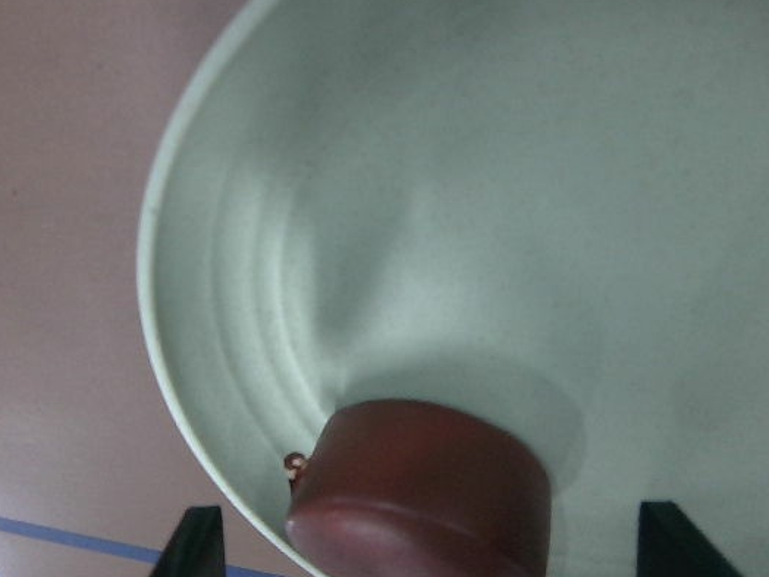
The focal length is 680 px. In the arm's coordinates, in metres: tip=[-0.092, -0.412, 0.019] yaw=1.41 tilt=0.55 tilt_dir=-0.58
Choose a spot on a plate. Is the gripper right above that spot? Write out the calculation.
Plate: at (498, 171)
Spot straight below the gripper: (426, 519)
Error right in the image ≈ 0.008 m
Error up in the image ≈ 0.082 m
Image right, in the arm's axes = (cos(yaw), sin(yaw)) = (cos(1.41), sin(1.41)) = (0.160, 0.987)
Image up, in the arm's axes = (-sin(yaw), cos(yaw)) = (-0.987, 0.160)
Move = error right · image right + error up · image up = 0.008 · (0.160, 0.987) + 0.082 · (-0.987, 0.160) = (-0.080, 0.021) m
New position = tip + move = (-0.092, -0.412) + (-0.080, 0.021) = (-0.172, -0.391) m
Distance to move = √((-0.080)² + 0.021²) = 0.083 m
Lined up (within 0.02 m)? 0.083 ≥ 0.02, so no
